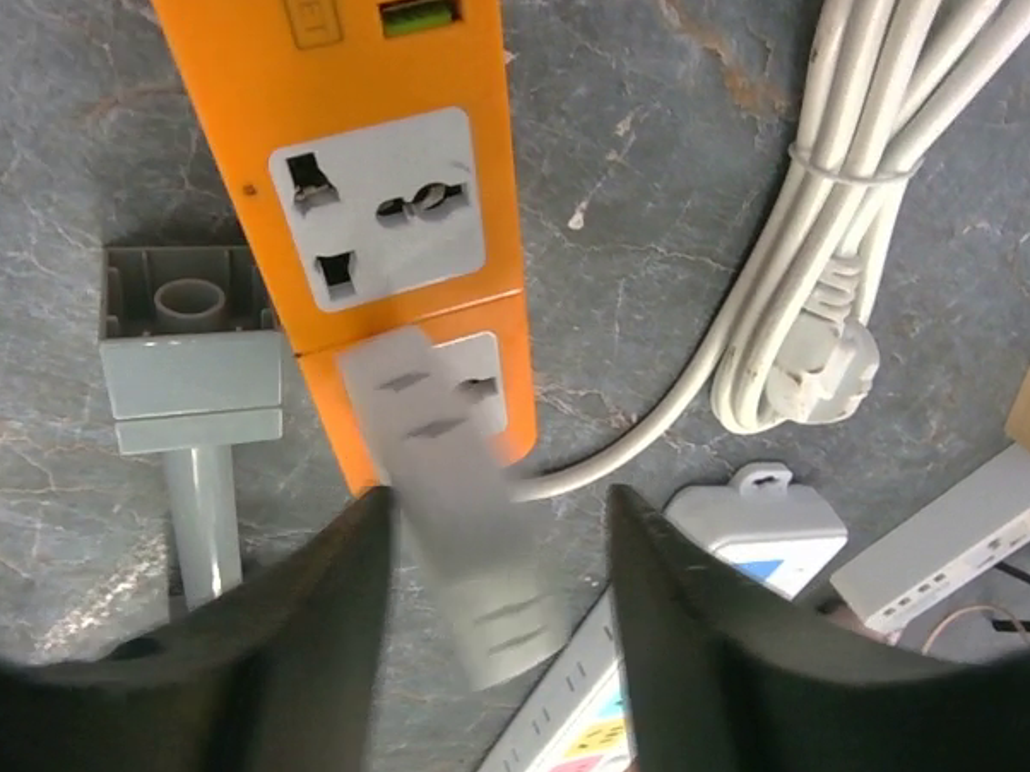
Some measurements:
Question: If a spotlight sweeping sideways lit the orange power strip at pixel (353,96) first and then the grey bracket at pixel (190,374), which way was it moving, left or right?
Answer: Left.

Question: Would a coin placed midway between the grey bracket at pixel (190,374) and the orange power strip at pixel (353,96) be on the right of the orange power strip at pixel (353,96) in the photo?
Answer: No.

